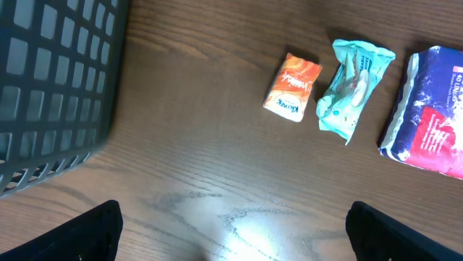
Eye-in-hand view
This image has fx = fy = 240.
The true length of the little orange packet near column 286, row 100, not its pixel size, is 7 centimetres.
The range from the camera to the little orange packet near column 286, row 100 is 29 centimetres.
The width across the little orange packet near column 286, row 100 works out to 4 centimetres.
